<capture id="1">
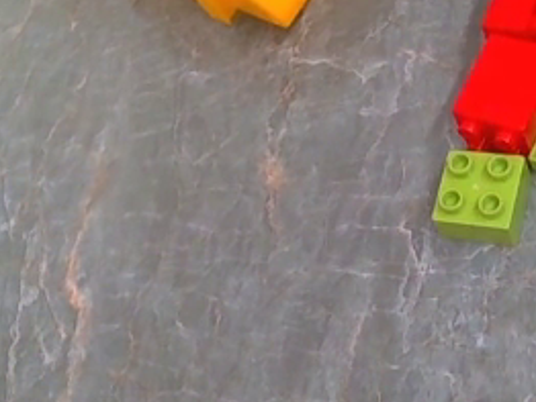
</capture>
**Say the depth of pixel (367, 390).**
0.32 metres, roughly.

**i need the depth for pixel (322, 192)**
Maybe 0.37 metres.

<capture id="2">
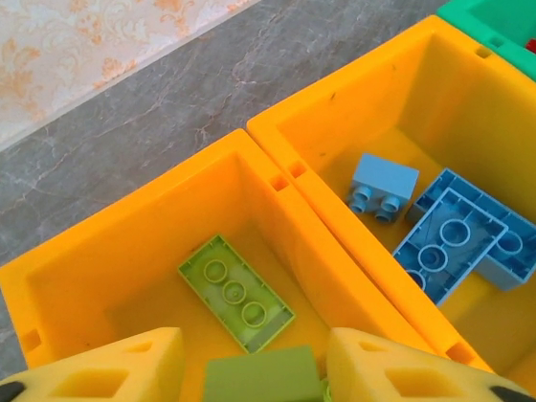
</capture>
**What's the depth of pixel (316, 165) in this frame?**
The camera is 0.23 metres from pixel (316, 165).

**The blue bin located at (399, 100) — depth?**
That's 0.23 metres.

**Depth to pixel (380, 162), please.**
Approximately 0.21 metres.

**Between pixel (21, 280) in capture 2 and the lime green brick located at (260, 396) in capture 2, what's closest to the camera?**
Looks like the lime green brick located at (260, 396) in capture 2.

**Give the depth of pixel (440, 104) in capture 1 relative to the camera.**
Depth: 0.36 metres.

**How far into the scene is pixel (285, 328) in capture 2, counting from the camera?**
0.20 metres.

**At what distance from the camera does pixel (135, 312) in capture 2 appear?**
Looks like 0.21 metres.

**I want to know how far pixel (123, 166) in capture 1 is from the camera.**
I'd say 0.43 metres.

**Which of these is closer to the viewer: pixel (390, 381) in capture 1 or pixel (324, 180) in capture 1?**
I'd say pixel (390, 381) in capture 1.

